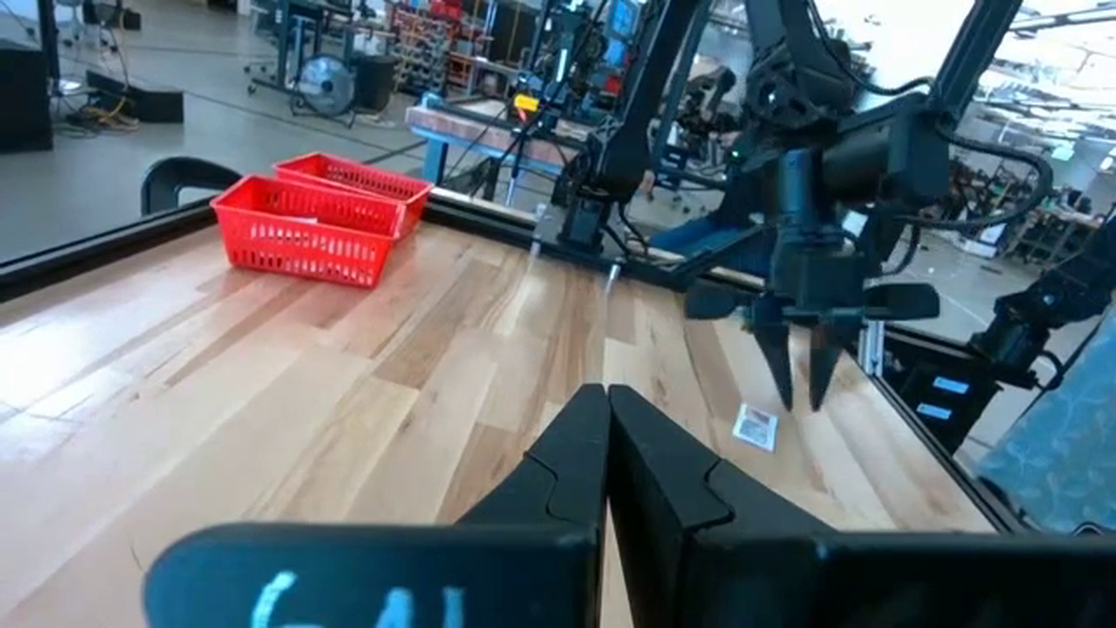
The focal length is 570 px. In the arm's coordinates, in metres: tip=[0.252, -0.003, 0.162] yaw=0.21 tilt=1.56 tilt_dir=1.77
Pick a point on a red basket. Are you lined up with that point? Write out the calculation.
Red basket: pixel (304, 229)
Spot straight below the gripper: below the picture
Gap right in the picture ≈ -0.211 m
Gap up in the picture ≈ 0.380 m
Picture right, in the arm's axes = (cos(yaw), sin(yaw)) = (cos(0.21), sin(0.21)) = (0.978, 0.208)
Picture up, in the arm's axes = (-sin(yaw), cos(yaw)) = (-0.208, 0.978)
Move = gap right * picture right + gap up * picture up = -0.211 * (0.978, 0.208) + 0.380 * (-0.208, 0.978) = (-0.285, 0.328) m
Goal = tip + move = (0.252, -0.003) + (-0.285, 0.328) = (-0.033, 0.325) m
Distance to move = sqrt((-0.285)^2 + 0.328^2) = 0.435 m
Lined up (within 0.02 m)? 0.435 >= 0.02, so no
